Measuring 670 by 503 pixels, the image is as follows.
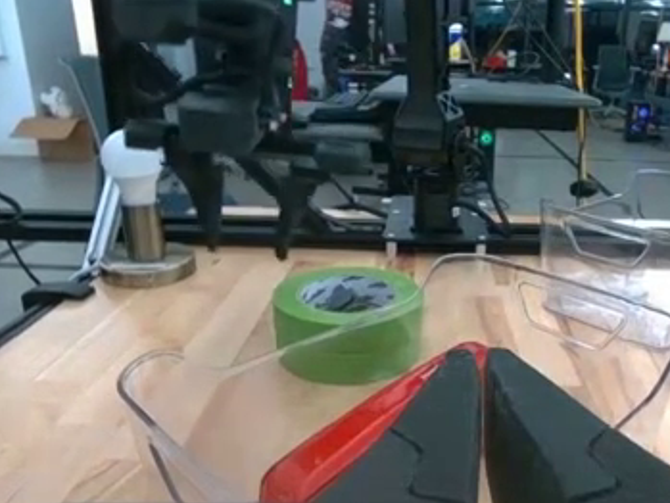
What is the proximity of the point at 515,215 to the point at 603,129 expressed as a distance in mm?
5263

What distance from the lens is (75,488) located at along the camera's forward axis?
375 millimetres

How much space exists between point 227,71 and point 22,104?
19.045 ft

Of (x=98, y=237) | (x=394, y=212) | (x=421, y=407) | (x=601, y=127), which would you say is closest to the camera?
(x=421, y=407)

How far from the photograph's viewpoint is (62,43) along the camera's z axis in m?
5.75

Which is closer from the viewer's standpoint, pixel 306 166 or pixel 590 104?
pixel 306 166

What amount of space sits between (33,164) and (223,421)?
5348 mm

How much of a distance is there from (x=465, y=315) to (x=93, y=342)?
1.072 ft

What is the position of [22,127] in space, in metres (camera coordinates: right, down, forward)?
(-2.516, -1.005, 5.501)

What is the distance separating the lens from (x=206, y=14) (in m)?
0.42

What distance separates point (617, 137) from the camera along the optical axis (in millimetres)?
5347

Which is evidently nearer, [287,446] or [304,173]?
[287,446]

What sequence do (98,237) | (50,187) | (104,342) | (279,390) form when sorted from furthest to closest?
(50,187)
(98,237)
(104,342)
(279,390)

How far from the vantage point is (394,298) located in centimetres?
50.1

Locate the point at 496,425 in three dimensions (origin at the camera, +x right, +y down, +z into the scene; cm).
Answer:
(2.3, 2.5, 8.6)

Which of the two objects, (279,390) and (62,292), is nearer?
(279,390)

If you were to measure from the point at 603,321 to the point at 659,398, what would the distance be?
127 millimetres

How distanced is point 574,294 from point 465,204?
0.791ft

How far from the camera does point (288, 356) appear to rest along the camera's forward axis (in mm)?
493

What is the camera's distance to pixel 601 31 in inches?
202.37

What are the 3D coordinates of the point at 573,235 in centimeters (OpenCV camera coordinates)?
(22.9, -1.6, 57.6)

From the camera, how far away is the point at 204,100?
1.415 ft

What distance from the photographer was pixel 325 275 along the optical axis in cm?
55.0
